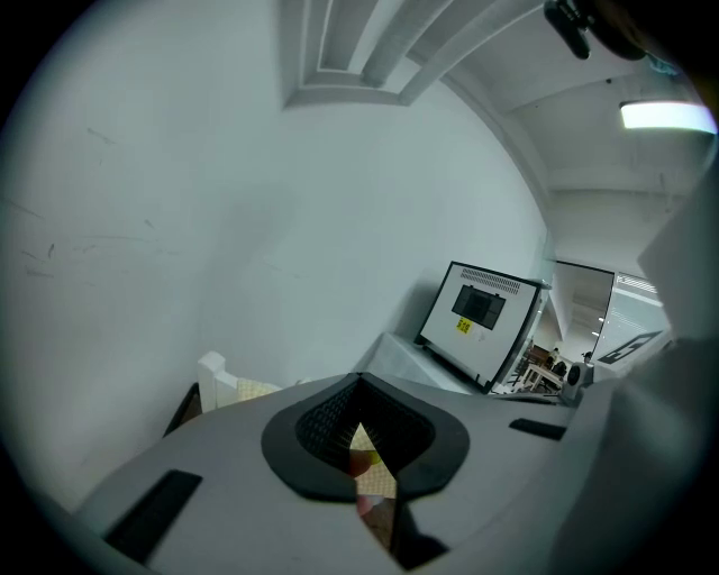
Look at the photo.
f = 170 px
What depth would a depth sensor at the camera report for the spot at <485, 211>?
Roughly 98.9 cm
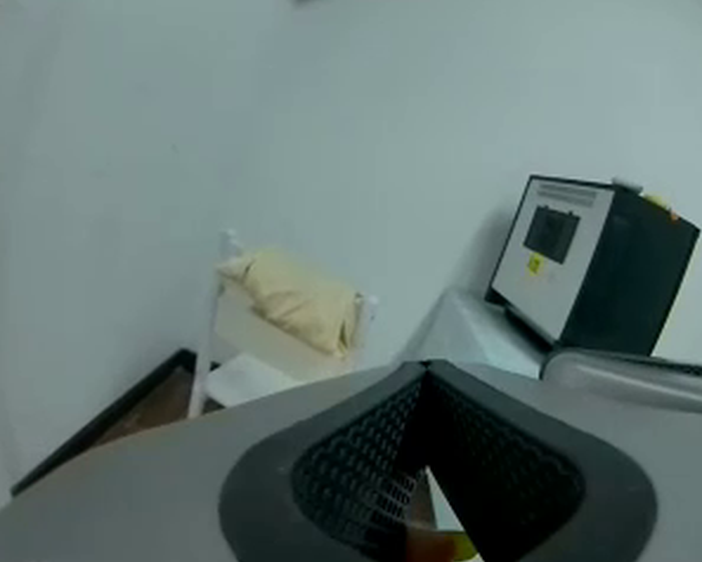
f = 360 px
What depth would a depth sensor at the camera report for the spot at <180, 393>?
Roughly 145.8 cm
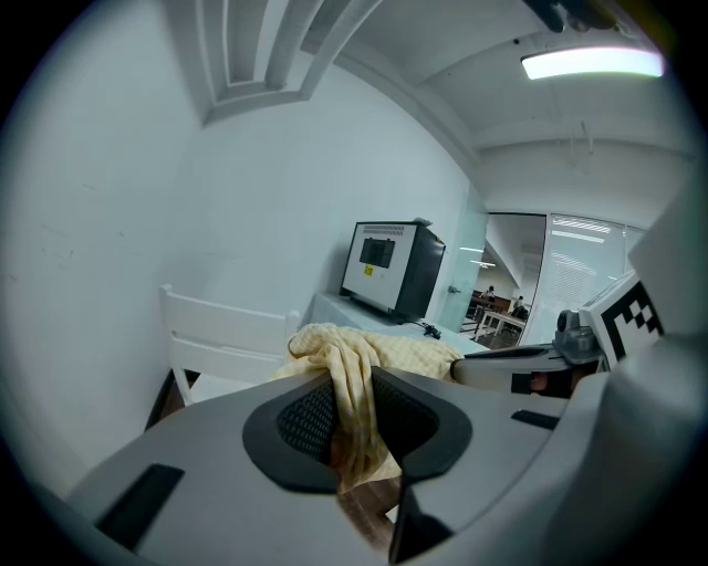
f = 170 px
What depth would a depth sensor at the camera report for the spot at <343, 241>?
Roughly 112.3 cm
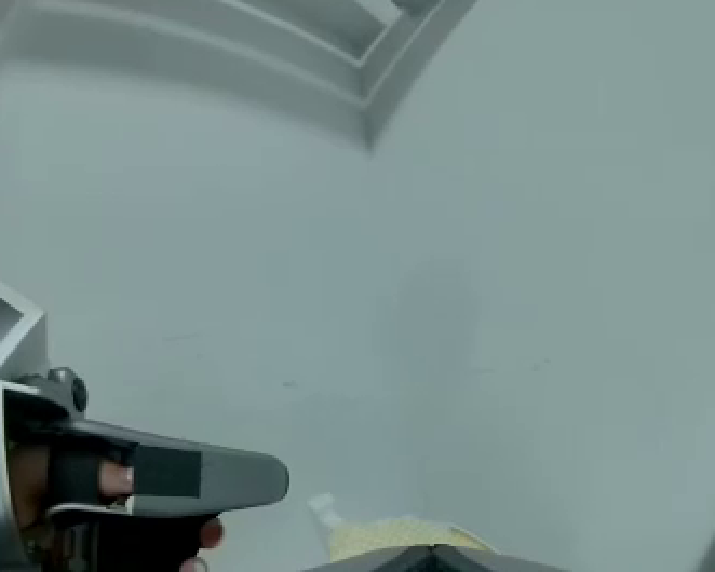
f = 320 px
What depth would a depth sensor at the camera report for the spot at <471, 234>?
Roughly 81.5 cm
